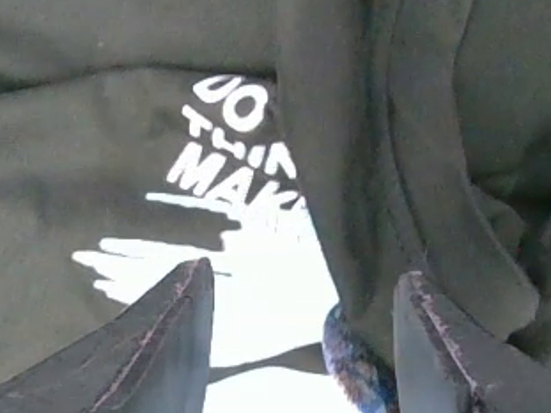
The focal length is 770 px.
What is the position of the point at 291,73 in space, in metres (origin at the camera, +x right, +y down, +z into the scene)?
(0.004, -0.030, 0.172)

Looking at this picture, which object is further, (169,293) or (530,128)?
(530,128)

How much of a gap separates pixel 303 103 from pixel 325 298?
55 mm

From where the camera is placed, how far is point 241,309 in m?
0.208

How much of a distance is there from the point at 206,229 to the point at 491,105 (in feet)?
0.274

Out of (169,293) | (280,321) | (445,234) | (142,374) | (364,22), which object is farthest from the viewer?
(280,321)

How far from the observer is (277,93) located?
0.176m

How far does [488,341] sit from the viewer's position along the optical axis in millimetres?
105

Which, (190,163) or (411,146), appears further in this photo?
(190,163)

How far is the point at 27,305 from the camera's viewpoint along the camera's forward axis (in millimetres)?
228

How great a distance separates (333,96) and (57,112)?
8.9 cm

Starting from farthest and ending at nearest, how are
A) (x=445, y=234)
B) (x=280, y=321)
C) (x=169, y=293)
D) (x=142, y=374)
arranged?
(x=280, y=321) → (x=445, y=234) → (x=169, y=293) → (x=142, y=374)

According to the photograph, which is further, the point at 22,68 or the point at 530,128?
the point at 22,68

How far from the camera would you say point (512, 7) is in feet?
0.612

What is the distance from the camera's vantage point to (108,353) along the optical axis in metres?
0.100

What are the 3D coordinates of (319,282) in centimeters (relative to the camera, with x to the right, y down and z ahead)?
(1.2, 2.0, 19.9)

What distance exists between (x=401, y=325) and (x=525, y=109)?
0.289 feet

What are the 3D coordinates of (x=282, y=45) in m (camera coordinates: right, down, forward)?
(0.002, -0.036, 0.173)

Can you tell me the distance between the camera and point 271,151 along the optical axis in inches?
7.93

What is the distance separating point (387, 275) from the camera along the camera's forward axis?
16.3 cm

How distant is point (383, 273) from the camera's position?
0.164m

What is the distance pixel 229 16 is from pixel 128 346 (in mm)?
123
